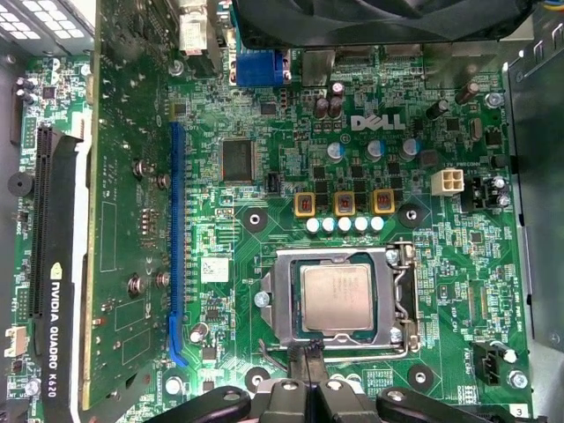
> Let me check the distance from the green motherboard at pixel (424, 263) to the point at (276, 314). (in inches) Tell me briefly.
Straight line: 2.9 inches.
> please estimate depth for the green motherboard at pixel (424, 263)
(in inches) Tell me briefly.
Approximately 6.5 inches.
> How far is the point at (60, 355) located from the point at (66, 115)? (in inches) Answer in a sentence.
They're about 5.1 inches apart.
